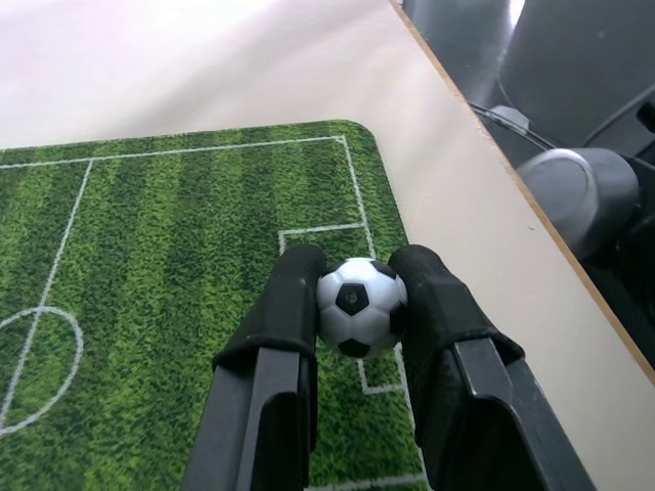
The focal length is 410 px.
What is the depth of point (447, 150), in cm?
16.8
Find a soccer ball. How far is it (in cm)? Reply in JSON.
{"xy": [360, 294], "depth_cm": 8.2}
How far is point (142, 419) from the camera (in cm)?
10.6
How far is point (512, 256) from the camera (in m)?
0.13
